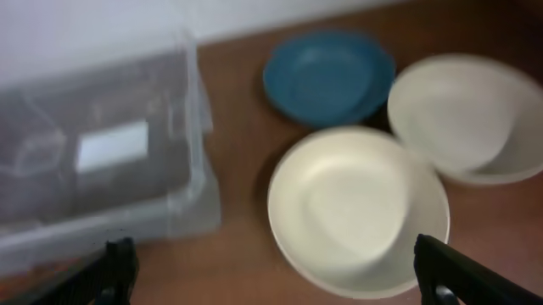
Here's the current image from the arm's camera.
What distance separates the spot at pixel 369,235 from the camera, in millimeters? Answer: 340 mm
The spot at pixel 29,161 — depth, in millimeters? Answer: 477 mm
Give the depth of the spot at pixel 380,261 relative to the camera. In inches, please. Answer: 12.8 in
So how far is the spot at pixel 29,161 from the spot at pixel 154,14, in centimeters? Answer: 35.2 cm
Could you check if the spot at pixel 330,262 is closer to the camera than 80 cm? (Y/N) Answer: Y
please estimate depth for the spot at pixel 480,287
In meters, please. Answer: 0.065 m
